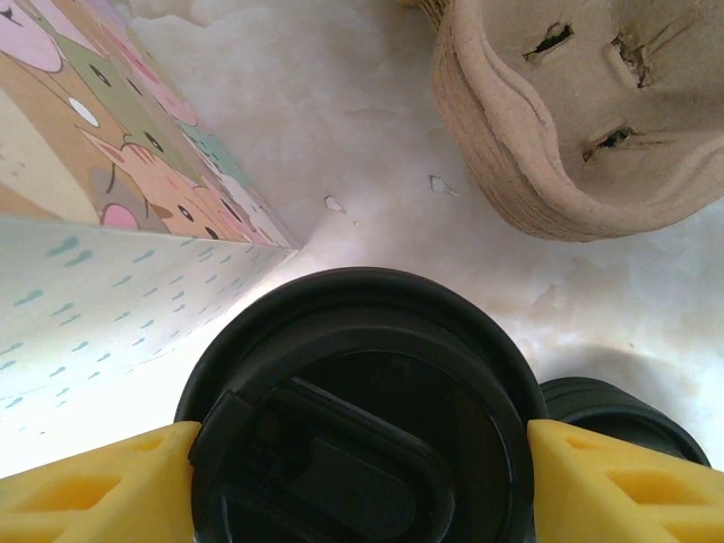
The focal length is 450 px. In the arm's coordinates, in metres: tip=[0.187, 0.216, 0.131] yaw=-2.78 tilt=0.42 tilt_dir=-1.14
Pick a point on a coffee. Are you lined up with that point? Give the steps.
Coffee: at (362, 397)
Spot straight below the gripper: (365, 444)
Gap right in the image ~ 0.000 m
Gap up in the image ~ 0.012 m
Image right, in the arm's axes = (cos(yaw), sin(yaw)) = (cos(-2.78), sin(-2.78)) = (-0.935, -0.354)
Image up, in the arm's axes = (-sin(yaw), cos(yaw)) = (0.354, -0.935)
Move = gap right * image right + gap up * image up = 0.000 * (-0.935, -0.354) + 0.012 * (0.354, -0.935) = (0.004, -0.011) m
Target = tip + move = (0.187, 0.216) + (0.004, -0.011) = (0.191, 0.205) m
Length of the move = sqrt(0.004**2 + (-0.011)**2) = 0.012 m
Lined up (within 0.02 m)? 0.012 < 0.02, so yes
